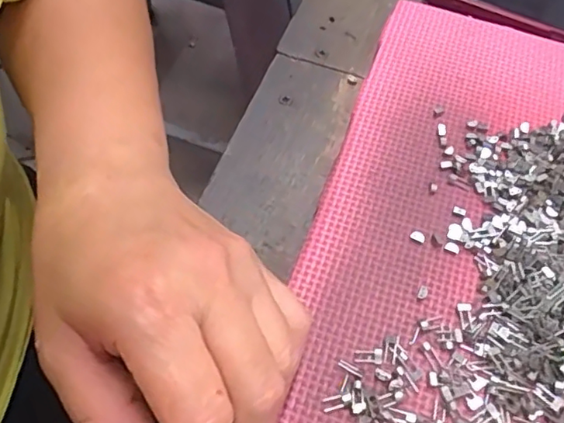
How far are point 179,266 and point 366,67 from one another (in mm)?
211

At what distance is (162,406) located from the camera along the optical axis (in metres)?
0.170

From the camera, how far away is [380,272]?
26.2cm

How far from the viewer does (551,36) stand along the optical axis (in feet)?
1.136

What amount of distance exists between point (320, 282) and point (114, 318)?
111 mm

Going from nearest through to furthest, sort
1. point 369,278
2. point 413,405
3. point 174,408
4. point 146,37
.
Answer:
point 174,408
point 413,405
point 369,278
point 146,37

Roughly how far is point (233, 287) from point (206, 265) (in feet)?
0.040

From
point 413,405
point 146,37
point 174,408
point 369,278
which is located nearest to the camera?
point 174,408

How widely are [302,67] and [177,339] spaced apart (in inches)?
8.68

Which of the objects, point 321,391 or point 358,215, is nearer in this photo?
point 321,391

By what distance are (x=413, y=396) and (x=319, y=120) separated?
162mm

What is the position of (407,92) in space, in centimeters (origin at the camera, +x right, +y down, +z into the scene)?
(7.2, -6.8, 31.7)

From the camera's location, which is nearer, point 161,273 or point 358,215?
point 161,273

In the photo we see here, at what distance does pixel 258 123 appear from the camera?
0.322 m

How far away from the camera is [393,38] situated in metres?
0.343

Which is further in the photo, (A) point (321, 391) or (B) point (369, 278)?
(B) point (369, 278)

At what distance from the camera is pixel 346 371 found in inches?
9.38

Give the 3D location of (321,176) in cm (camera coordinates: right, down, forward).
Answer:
(2.2, -1.9, 30.4)

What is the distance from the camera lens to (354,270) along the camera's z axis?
0.863ft

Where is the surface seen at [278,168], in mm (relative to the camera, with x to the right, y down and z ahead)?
(-1, -24, 307)

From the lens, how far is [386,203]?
28.0cm

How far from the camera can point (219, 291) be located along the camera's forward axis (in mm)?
182

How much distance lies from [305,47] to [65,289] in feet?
0.737
